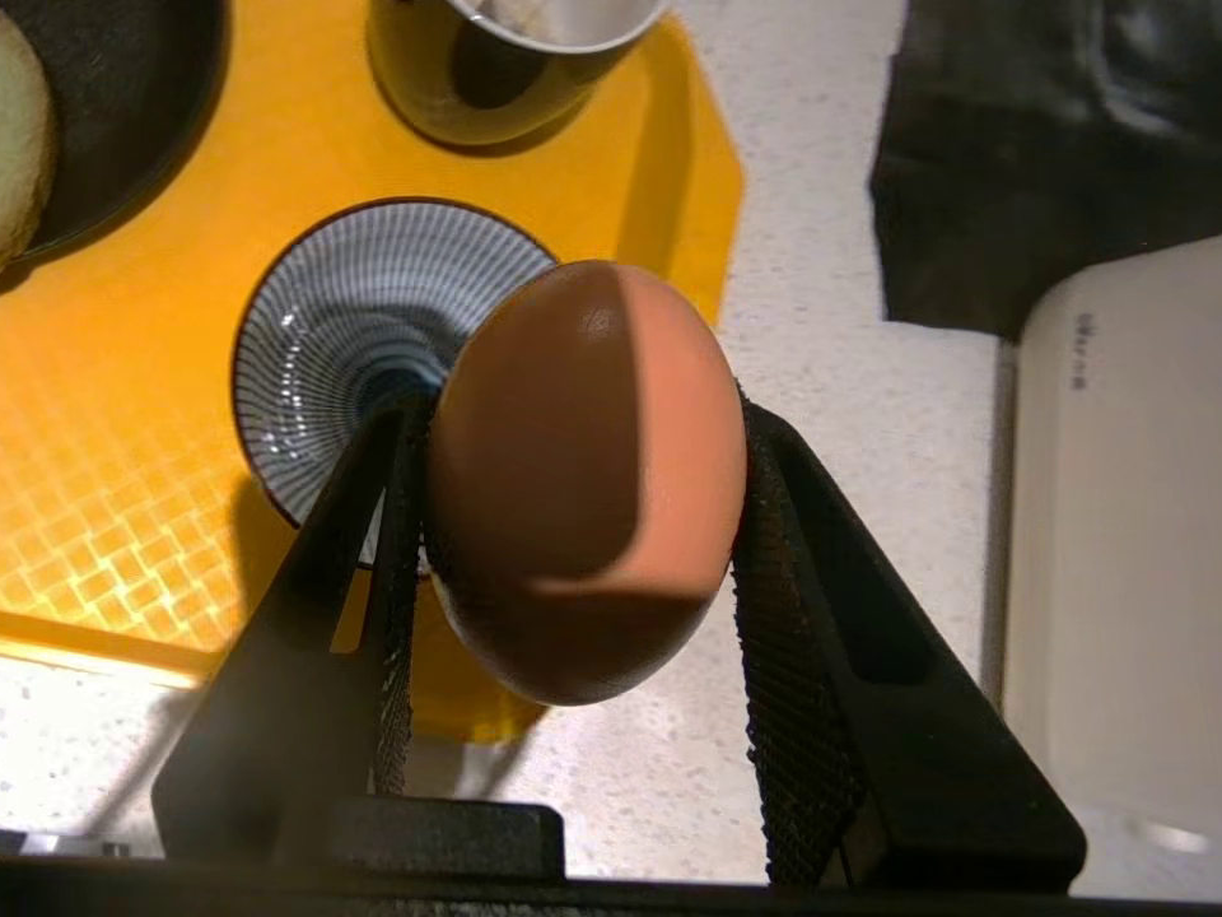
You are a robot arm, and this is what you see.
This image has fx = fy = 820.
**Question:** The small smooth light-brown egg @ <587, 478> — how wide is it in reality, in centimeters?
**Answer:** That'd be about 4.2 centimeters.

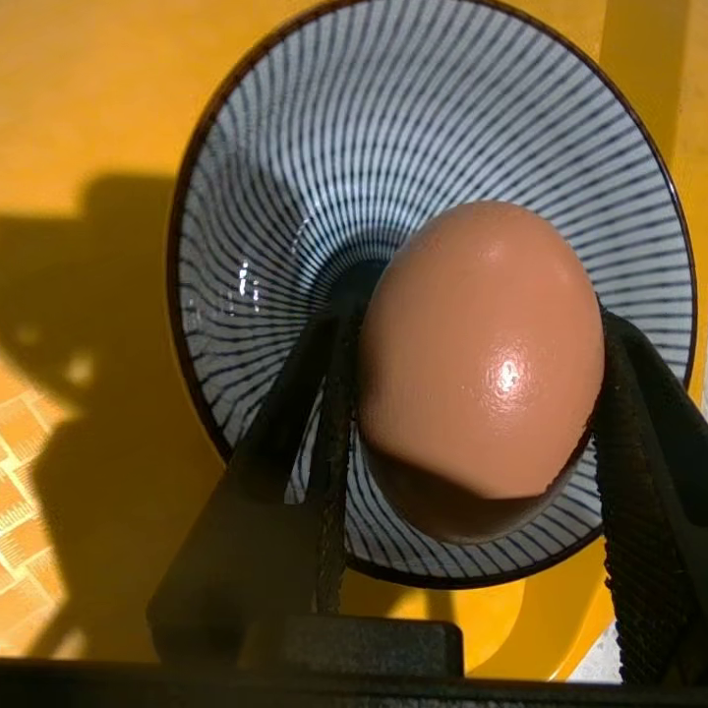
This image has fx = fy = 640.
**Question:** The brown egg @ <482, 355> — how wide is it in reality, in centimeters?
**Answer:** That'd be about 4.2 centimeters.

